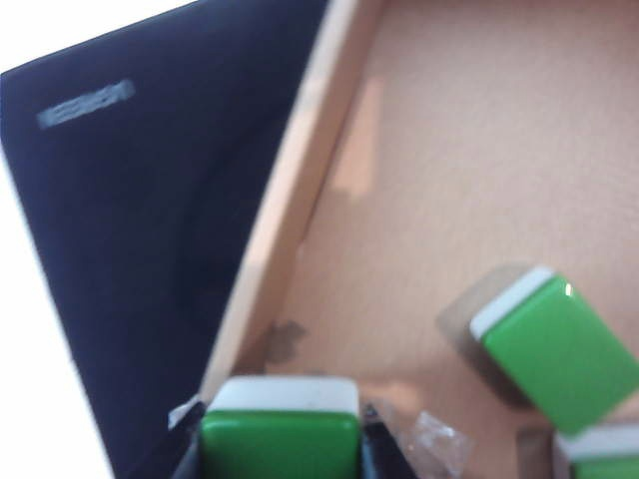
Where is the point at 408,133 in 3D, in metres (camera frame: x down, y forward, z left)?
(-0.038, 0.162, -0.029)

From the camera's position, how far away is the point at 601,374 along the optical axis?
143 millimetres

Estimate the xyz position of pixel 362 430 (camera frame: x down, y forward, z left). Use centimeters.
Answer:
(3.7, 8.8, -0.7)

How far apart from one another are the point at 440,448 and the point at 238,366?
9.4 cm

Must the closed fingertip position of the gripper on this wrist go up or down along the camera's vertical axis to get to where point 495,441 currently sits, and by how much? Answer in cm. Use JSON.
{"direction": "down", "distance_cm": 3.7}

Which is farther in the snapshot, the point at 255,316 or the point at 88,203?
the point at 88,203

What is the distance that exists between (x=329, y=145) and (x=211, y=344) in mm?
90

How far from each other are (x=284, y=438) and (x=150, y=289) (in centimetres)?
11.2

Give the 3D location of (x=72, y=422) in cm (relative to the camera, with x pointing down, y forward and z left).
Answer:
(7.5, 18.8, 10.6)

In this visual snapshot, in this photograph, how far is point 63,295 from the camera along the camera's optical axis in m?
0.182

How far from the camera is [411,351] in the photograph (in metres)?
0.169

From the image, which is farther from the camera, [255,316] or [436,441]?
[436,441]

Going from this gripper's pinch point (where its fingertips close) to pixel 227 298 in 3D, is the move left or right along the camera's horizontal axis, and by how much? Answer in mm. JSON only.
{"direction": "left", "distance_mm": 30}

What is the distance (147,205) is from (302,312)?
0.238 feet

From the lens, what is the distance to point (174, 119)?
171mm

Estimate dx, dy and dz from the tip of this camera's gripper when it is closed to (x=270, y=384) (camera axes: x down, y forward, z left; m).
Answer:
(-0.006, 0.006, 0.004)

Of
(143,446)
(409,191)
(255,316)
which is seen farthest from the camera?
(143,446)

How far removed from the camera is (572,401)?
0.144 metres

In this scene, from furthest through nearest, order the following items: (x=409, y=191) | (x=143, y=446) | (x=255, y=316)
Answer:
1. (x=143, y=446)
2. (x=409, y=191)
3. (x=255, y=316)

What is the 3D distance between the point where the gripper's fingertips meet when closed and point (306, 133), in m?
0.064

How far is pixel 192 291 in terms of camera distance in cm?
17.7

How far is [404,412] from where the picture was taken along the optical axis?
0.171m

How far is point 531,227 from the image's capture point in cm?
16.1

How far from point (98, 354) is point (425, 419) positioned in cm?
13.1

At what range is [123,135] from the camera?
0.173 meters

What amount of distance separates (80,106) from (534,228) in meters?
0.174

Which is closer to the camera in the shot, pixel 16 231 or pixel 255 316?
pixel 255 316
